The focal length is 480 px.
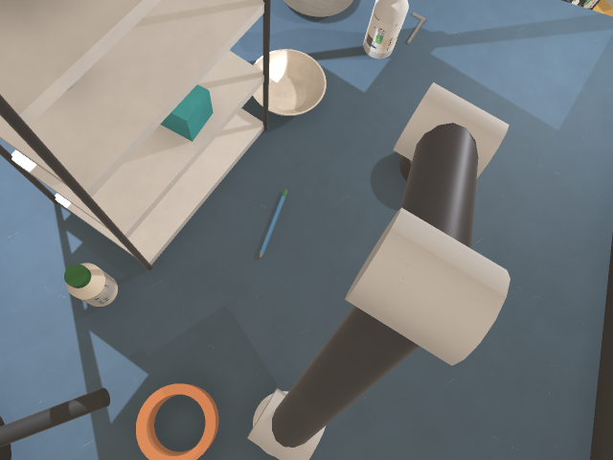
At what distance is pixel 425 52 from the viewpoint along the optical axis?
0.918 m

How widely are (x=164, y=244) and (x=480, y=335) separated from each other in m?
0.580

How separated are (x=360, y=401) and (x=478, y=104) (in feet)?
1.877

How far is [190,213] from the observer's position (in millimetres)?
758

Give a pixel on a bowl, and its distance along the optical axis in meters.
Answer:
[292, 82], 0.865 meters

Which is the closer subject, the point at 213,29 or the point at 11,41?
the point at 11,41

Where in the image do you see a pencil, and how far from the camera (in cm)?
(273, 222), 77.4 cm

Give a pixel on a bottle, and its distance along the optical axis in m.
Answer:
(90, 284), 0.639 m

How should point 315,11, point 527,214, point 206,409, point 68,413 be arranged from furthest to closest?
point 315,11 → point 527,214 → point 206,409 → point 68,413

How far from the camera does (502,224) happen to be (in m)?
0.816

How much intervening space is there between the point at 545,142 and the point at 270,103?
0.507 meters

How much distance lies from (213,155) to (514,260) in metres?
0.532

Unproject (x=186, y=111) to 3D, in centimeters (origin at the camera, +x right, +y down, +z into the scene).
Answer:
(-15.1, -14.9, 60.1)

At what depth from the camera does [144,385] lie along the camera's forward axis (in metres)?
0.685

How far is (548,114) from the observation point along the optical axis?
897 millimetres

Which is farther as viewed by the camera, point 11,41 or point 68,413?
point 68,413

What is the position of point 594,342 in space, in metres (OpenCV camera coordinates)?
(0.460, 0.180, 0.764)

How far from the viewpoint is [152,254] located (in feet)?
2.400

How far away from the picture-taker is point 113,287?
70.3cm

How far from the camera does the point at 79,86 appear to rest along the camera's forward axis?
504 millimetres
